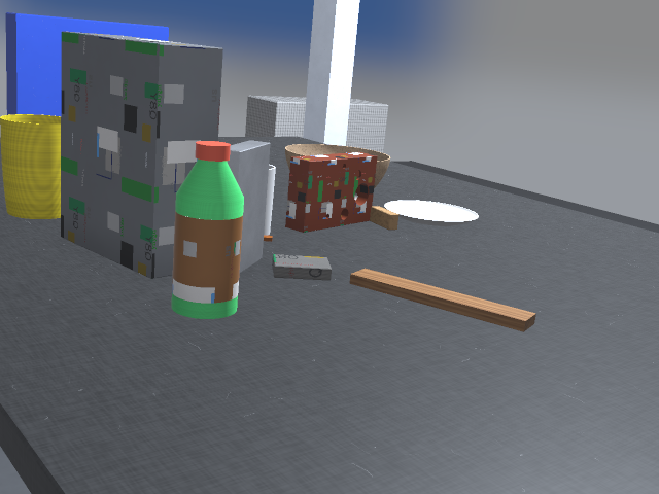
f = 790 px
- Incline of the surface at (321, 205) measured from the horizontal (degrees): 90
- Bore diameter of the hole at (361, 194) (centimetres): 3.1
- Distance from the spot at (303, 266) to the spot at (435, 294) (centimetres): 14.4
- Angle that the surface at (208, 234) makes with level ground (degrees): 90
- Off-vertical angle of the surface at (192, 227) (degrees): 0
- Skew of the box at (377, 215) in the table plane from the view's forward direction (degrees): 30
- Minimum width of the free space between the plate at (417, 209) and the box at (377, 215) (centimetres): 2.5
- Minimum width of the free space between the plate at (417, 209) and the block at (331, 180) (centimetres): 3.5
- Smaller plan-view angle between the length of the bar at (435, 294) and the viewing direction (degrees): 59
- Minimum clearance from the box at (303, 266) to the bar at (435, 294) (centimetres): 2.0
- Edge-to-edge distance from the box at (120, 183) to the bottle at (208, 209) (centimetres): 6.4
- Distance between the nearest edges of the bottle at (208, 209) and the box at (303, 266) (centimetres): 9.3
